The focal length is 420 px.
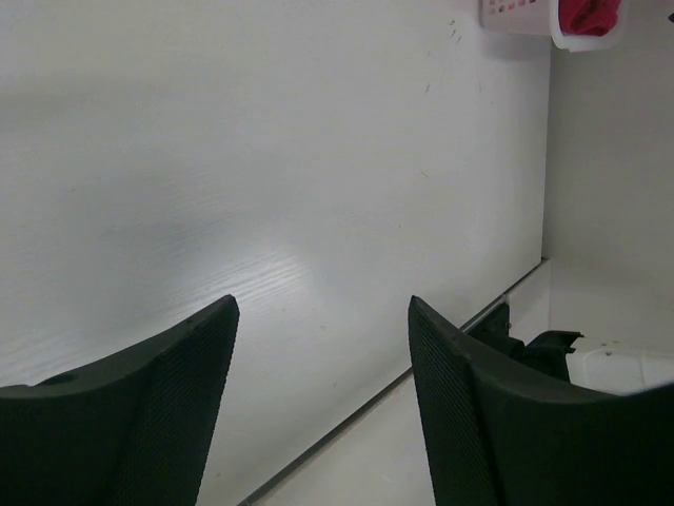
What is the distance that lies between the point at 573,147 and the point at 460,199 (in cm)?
31.5

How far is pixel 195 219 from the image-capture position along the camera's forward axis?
0.31 metres

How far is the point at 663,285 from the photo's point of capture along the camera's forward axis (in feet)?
2.29

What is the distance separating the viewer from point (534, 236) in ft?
2.49

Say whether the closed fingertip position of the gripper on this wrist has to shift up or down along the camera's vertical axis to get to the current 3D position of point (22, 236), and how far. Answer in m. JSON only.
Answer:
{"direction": "up", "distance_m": 0.028}

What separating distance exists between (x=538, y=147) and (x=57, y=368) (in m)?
0.74

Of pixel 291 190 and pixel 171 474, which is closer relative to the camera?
pixel 171 474

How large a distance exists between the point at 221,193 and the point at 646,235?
2.343ft

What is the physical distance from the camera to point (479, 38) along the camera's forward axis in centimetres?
52.4

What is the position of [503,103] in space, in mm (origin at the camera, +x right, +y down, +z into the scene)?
(242, -222, 597)

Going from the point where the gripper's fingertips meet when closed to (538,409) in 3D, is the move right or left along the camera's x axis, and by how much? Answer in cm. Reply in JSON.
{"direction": "right", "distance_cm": 3.2}

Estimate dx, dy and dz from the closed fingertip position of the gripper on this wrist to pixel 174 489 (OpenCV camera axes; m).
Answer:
(-0.031, 0.036, -0.056)

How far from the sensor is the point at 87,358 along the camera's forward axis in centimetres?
27.1

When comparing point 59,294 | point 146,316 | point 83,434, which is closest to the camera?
point 83,434

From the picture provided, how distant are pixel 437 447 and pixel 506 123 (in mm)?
605

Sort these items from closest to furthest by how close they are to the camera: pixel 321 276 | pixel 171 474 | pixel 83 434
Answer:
pixel 83 434 < pixel 171 474 < pixel 321 276

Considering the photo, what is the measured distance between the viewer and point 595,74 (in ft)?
2.16

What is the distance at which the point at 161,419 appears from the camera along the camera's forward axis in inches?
3.40

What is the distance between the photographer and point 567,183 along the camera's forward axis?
0.75m

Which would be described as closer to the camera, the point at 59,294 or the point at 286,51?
the point at 59,294

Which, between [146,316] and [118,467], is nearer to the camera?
[118,467]

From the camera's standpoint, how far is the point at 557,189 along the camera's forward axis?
0.76m

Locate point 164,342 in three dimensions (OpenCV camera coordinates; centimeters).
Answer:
(-4.2, 2.1, 10.0)

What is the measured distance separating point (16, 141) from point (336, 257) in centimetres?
26.6

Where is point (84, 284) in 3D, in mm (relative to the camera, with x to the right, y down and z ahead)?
(-161, 17, 262)

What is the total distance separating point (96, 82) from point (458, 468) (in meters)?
0.28

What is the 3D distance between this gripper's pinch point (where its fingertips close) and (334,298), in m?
0.27
